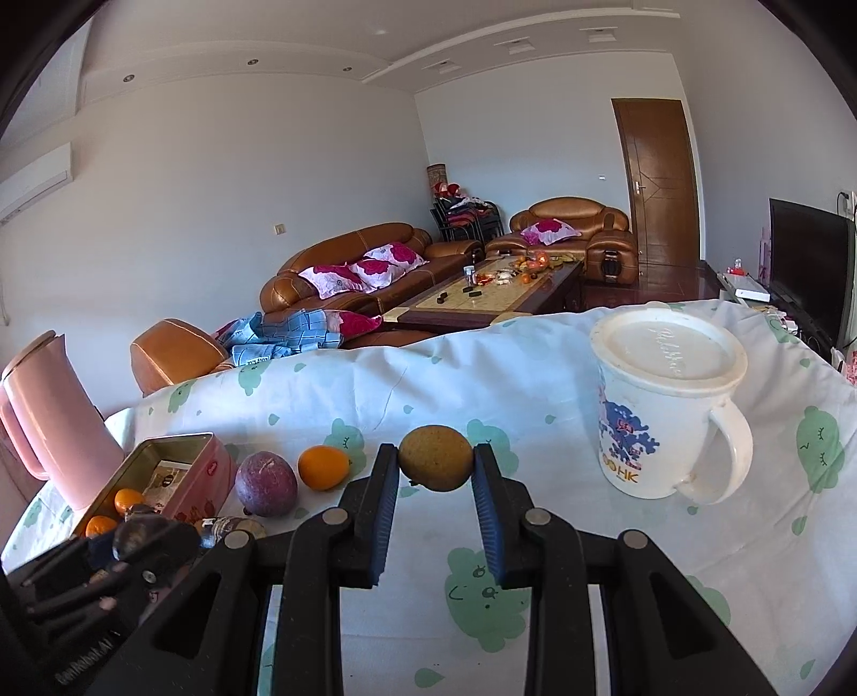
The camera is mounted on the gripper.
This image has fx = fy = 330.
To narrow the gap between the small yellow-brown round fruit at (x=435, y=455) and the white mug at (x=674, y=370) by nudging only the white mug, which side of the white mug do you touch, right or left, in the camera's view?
Right
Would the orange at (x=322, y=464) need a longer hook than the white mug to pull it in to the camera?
Yes
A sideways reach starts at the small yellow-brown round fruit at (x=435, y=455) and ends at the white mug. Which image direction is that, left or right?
Right
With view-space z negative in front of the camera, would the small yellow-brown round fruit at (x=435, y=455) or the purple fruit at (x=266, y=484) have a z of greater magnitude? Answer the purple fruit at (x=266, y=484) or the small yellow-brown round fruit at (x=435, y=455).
The purple fruit
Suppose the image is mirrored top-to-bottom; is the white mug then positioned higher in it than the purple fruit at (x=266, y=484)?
No
